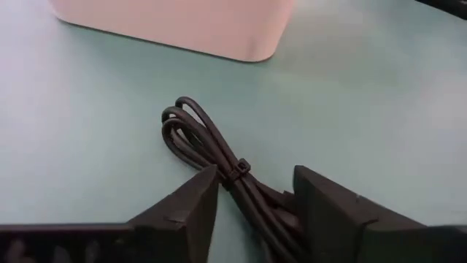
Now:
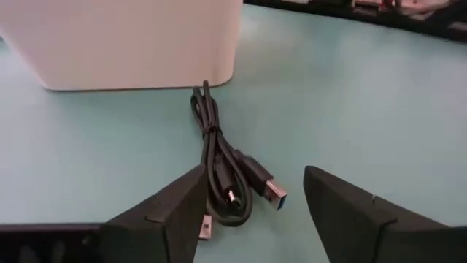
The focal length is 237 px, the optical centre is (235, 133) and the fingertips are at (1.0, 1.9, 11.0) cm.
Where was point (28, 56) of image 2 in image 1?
out of view
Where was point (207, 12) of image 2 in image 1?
out of view
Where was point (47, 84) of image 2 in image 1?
[59, 13]
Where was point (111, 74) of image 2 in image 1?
[129, 17]
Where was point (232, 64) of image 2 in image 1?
[276, 42]
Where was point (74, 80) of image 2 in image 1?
[87, 15]
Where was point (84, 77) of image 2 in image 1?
[99, 13]
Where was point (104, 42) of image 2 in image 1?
out of view
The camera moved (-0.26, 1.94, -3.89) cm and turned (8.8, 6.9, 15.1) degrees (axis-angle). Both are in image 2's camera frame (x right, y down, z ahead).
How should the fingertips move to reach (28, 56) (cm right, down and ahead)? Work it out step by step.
Same point in image 1: out of view, so can't triangulate
Depth by eye ≈ 18.3 cm
Right of the camera ≈ -16.3 cm
Down from the camera ≈ -6.0 cm
Offset = (right, down, depth) − fingertips = (-16.3, -6.0, 18.3) − (1.0, 1.9, 11.0) = (-17.3, -7.9, 7.3) cm
Between the fingers? no
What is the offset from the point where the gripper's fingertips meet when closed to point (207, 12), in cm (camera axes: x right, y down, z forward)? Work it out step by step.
Same point in image 1: out of view, so can't triangulate
Depth by eye ≈ 16.9 cm
Right of the camera = (x − centre x) × depth / focal length = (207 − 235) × 16.9 / 237 = -2.0 cm
Down from the camera = (y − centre y) × depth / focal length = (12 − 133) × 16.9 / 237 = -8.6 cm
Offset = (right, down, depth) − fingertips = (-2.0, -8.6, 16.9) − (1.0, 1.9, 11.0) = (-3.0, -10.5, 5.9) cm
Between the fingers? no
